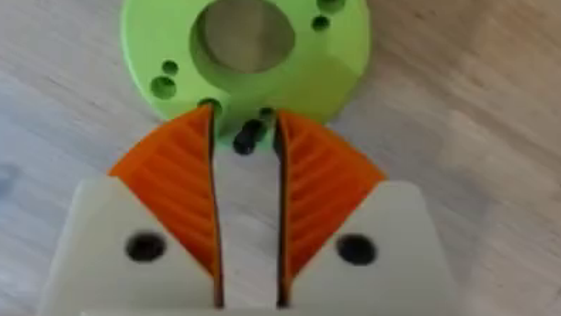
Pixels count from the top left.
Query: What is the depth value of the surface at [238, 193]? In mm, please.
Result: ~241 millimetres.
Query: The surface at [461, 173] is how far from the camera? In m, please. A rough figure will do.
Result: ~0.23 metres.
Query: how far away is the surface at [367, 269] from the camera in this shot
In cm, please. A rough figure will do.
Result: ~13 centimetres.
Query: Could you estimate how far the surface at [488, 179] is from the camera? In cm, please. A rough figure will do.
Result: ~23 centimetres.
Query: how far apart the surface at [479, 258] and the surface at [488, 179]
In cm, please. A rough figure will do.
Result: ~5 centimetres.
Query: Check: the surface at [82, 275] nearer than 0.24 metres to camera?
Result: Yes.
